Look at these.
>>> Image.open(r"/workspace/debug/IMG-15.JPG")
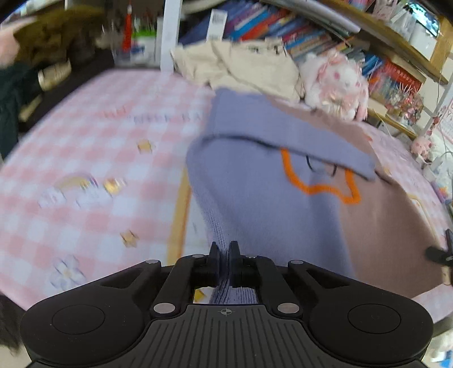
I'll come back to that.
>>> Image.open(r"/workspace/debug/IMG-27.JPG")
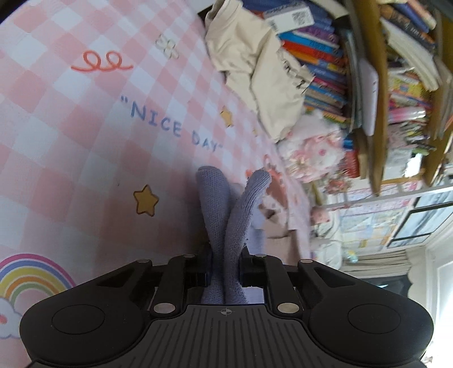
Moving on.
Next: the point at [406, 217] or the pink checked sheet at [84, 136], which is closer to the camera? pink checked sheet at [84, 136]
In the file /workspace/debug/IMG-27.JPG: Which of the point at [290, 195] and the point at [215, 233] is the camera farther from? point at [290, 195]
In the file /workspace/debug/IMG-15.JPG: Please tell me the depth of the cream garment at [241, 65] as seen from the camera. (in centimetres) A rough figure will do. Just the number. 44
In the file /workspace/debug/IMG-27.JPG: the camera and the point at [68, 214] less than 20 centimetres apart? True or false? True
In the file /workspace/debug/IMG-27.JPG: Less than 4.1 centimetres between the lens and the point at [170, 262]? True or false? False
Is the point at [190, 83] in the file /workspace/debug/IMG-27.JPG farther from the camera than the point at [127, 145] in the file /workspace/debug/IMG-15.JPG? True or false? False
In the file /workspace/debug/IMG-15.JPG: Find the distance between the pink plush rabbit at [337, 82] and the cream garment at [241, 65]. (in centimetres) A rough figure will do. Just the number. 24
